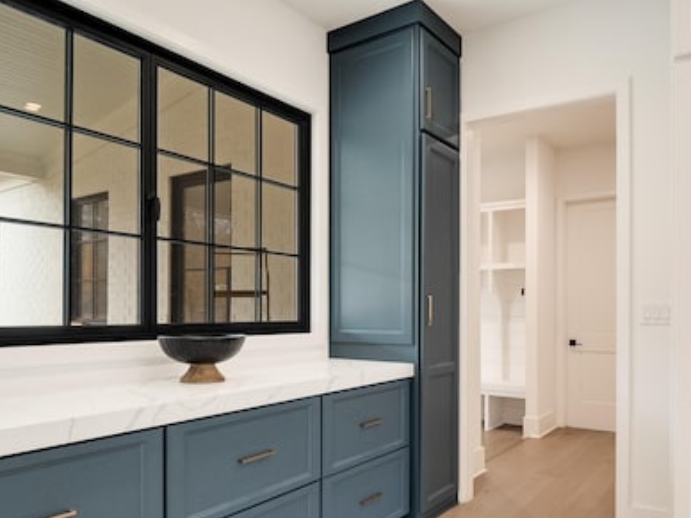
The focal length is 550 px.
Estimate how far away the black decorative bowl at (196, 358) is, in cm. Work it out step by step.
Edges: (157, 340), (245, 340)
True size ≈ 33.5 cm
Size in the image = 245 - 157 = 88 px
Distance = focal length * true size / size in the image = 550 * 33.5 / 88 = 209.4 cm
